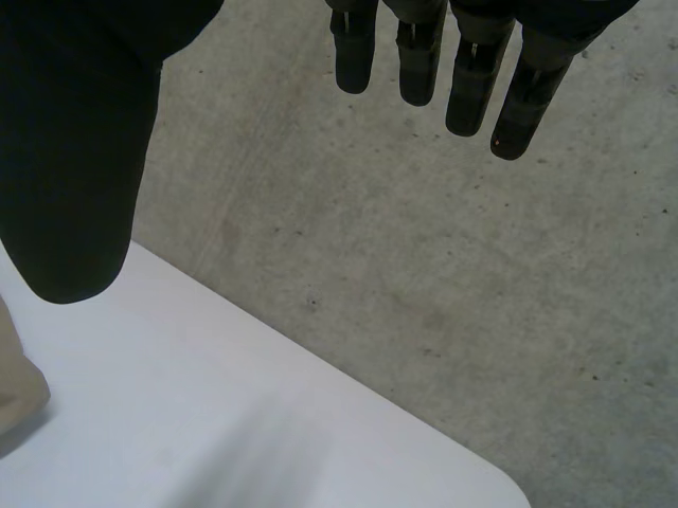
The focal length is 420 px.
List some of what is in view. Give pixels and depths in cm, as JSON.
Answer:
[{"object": "shorts", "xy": [16, 398], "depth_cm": 31.6}]

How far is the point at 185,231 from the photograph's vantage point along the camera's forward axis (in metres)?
0.728

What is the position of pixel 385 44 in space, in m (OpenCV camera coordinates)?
(0.075, -0.309, 0.623)

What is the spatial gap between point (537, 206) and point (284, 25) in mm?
475

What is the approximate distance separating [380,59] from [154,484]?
601mm

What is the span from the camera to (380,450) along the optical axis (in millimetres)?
559

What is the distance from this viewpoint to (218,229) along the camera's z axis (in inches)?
28.19

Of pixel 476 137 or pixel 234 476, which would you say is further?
pixel 476 137

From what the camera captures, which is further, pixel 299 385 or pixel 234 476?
pixel 299 385

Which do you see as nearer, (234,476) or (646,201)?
(234,476)

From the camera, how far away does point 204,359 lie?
1.763 ft

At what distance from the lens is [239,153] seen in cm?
69.0

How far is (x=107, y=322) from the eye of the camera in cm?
50.6

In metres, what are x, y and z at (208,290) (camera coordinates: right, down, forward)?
(-0.221, 0.070, 0.727)

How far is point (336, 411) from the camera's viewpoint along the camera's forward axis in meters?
0.595

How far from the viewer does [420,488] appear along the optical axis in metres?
0.527

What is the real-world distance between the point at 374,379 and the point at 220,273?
319mm

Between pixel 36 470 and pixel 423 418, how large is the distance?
0.548 m
